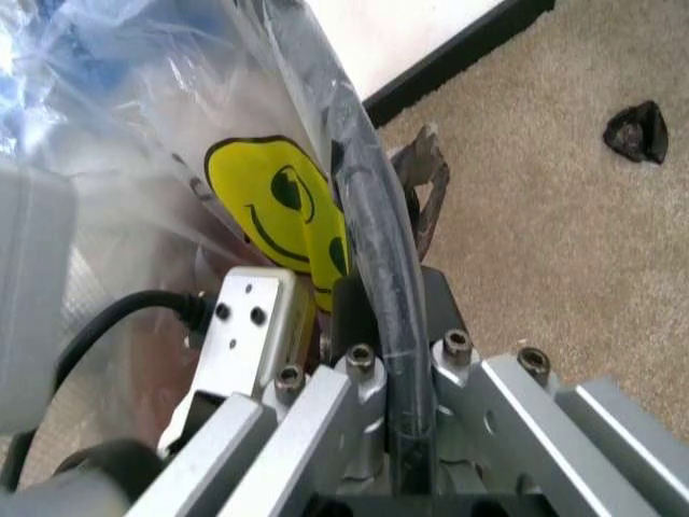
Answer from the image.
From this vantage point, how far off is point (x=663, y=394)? It's about 34.1 cm away.
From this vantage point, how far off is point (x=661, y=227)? It's about 37.9 cm away.
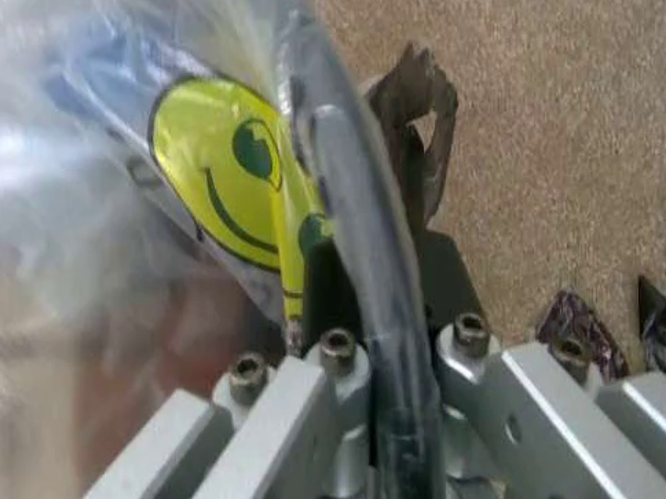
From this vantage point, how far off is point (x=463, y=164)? It's about 33.1 cm away.
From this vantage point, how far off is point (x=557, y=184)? It's about 30.6 cm away.
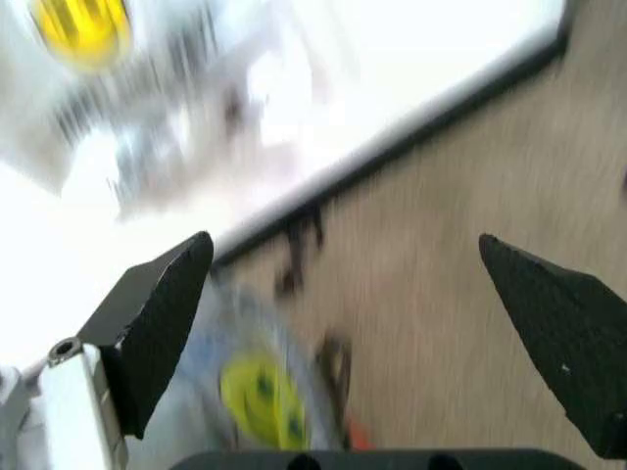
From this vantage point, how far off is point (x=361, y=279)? It's about 47.1 cm away.
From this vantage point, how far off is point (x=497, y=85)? It's about 46.6 cm away.
